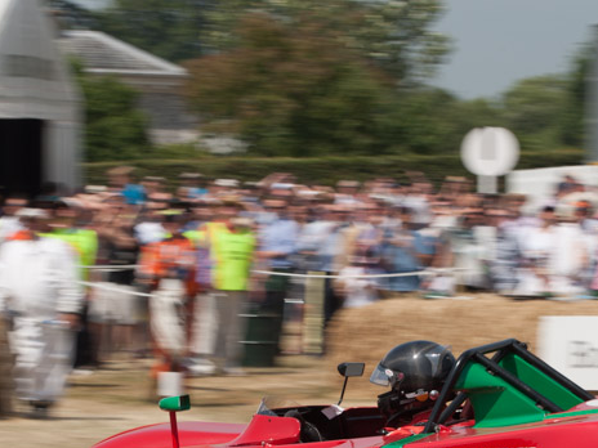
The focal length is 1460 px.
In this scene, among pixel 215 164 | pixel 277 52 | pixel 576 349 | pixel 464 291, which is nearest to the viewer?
pixel 576 349

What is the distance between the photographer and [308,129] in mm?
40347

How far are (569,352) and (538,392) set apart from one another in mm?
5367

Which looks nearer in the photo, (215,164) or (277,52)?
(215,164)

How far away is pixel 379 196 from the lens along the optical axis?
16.5m

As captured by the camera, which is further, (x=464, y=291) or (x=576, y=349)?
(x=464, y=291)

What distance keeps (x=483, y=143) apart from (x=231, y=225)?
4864 millimetres

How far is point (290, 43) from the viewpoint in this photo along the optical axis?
137ft

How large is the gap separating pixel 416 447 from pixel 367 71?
38.9 meters

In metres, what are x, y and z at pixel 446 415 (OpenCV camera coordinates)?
(0.60, 0.78, 5.92)

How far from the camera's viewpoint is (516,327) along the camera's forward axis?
11647 millimetres

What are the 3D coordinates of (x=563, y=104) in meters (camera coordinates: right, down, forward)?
(13.91, -6.27, 76.55)

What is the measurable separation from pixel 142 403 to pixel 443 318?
2897 mm

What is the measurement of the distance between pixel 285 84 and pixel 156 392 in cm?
2829

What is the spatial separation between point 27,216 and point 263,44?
97.2 feet

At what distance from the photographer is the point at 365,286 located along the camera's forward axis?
1446 cm

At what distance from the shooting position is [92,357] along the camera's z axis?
1503 centimetres

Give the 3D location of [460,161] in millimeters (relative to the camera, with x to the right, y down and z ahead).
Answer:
(3497, -1353, 31579)

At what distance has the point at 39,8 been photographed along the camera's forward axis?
17584 mm

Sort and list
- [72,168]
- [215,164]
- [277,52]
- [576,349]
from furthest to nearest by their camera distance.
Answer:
[277,52] > [215,164] > [72,168] > [576,349]

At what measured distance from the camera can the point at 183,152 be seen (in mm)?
40479

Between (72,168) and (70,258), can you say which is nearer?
(70,258)

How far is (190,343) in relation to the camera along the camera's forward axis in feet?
46.2
